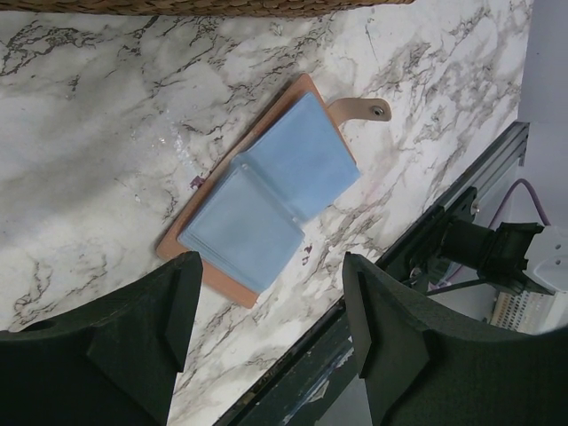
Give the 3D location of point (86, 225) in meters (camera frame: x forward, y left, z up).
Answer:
(0.189, 0.110, -0.005)

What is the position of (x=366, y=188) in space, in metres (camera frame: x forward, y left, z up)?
(0.362, -0.083, 0.030)

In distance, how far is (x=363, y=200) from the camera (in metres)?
0.36

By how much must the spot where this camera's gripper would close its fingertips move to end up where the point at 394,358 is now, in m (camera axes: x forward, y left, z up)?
(-0.064, -0.033, -0.016)

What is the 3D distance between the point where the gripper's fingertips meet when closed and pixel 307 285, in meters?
0.20

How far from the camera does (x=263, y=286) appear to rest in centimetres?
27.9

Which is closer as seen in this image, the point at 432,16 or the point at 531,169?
the point at 432,16

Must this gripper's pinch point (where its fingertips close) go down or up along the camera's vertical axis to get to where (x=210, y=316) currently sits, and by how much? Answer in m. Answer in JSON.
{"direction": "down", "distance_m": 0.058}

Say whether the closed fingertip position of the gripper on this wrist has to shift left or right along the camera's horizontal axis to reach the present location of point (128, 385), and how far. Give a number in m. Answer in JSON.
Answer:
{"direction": "left", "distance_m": 0.032}

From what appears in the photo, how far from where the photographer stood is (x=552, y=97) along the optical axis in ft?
1.93

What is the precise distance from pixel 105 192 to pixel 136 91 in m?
0.06

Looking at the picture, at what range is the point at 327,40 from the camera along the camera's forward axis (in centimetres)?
26.5

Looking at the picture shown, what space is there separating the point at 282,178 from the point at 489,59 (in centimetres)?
39.6

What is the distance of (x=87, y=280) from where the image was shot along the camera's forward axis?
19.8 centimetres

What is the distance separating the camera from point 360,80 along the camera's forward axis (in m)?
0.30

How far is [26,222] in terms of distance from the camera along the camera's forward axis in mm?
170

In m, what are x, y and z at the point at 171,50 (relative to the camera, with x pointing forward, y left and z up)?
(0.191, 0.064, 0.093)

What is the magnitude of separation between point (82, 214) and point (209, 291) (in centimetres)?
10.8

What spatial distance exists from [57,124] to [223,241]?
118 mm

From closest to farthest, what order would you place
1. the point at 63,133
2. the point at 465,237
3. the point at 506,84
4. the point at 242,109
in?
the point at 63,133 → the point at 242,109 → the point at 465,237 → the point at 506,84

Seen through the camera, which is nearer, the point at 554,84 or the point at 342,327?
the point at 342,327

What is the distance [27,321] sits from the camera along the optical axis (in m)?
0.18

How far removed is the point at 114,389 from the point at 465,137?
529 millimetres

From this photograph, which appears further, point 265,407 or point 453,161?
point 453,161

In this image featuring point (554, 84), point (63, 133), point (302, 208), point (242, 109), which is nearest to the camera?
point (63, 133)

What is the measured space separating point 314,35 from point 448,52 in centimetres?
21.9

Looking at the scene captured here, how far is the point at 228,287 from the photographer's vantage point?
0.860 feet
